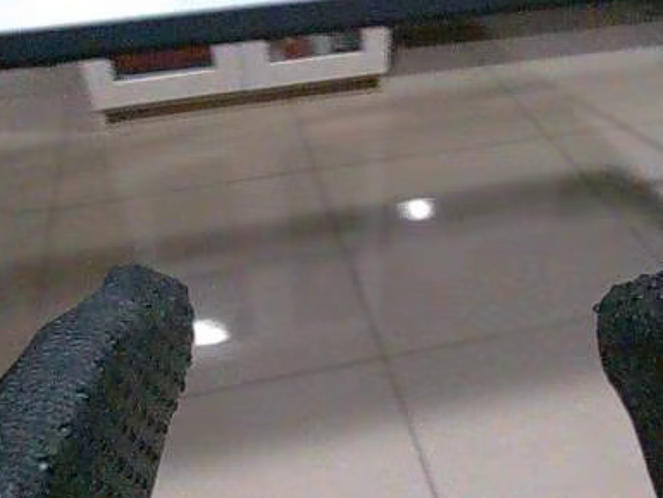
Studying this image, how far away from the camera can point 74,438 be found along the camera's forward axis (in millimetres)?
65

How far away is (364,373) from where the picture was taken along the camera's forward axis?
1.034m

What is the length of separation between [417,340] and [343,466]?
23.8cm

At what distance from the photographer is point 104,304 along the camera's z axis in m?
0.084

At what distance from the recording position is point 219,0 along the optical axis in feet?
1.275

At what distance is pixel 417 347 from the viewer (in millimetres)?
1063

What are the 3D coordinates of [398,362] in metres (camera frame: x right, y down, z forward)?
(0.101, 0.170, 1.043)

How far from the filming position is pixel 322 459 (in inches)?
36.77

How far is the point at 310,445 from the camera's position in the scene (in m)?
0.950

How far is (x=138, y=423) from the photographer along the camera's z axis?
81 mm

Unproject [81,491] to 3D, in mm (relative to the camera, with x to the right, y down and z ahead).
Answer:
(-24, 23, 67)

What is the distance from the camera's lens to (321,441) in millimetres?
954

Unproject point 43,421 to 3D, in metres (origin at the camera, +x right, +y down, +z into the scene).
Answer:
(-0.026, 0.016, 0.064)

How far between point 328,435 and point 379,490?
10.7cm

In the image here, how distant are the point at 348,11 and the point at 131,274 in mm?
335

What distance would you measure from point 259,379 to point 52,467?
0.994m

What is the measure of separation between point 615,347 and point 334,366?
37.85 inches
